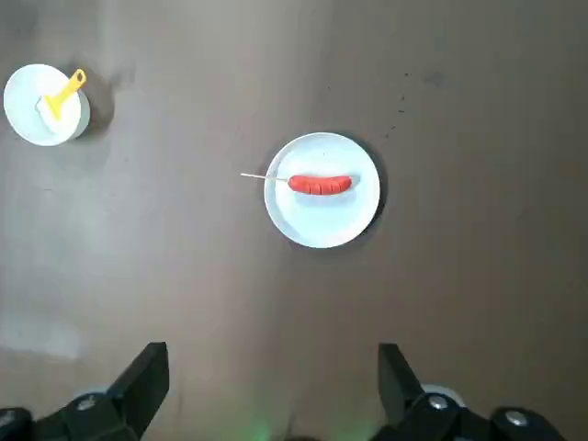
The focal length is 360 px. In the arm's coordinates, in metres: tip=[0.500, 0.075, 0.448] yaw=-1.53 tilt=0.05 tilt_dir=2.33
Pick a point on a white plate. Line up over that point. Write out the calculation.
White plate: at (315, 220)
Spot straight below the gripper: (302, 214)
Error right in the picture ≈ 0.023 m
Error up in the picture ≈ -0.010 m
Picture right, in the arm's axes = (cos(yaw), sin(yaw)) = (cos(-1.53), sin(-1.53)) = (0.041, -0.999)
Picture up, in the arm's axes = (-sin(yaw), cos(yaw)) = (0.999, 0.041)
Move = error right × picture right + error up × picture up = 0.023 × (0.041, -0.999) + (-0.010) × (0.999, 0.041) = (-0.009, -0.023) m
Goal = tip + move = (0.500, 0.075) + (-0.009, -0.023) = (0.491, 0.052) m
Distance to move = √((-0.009)² + (-0.023)²) = 0.025 m
Lined up before the move (within 0.02 m)? 0.025 ≥ 0.02, so no
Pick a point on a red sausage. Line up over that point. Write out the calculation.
Red sausage: at (303, 184)
Spot straight below the gripper: (302, 214)
Error right in the picture ≈ 0.003 m
Error up in the picture ≈ 0.052 m
Picture right, in the arm's axes = (cos(yaw), sin(yaw)) = (cos(-1.53), sin(-1.53)) = (0.041, -0.999)
Picture up, in the arm's axes = (-sin(yaw), cos(yaw)) = (0.999, 0.041)
Move = error right × picture right + error up × picture up = 0.003 × (0.041, -0.999) + 0.052 × (0.999, 0.041) = (0.052, -0.001) m
Goal = tip + move = (0.500, 0.075) + (0.052, -0.001) = (0.552, 0.074) m
Distance to move = √(0.052² + (-0.001)²) = 0.052 m
Lined up before the move (within 0.02 m)? 0.052 ≥ 0.02, so no
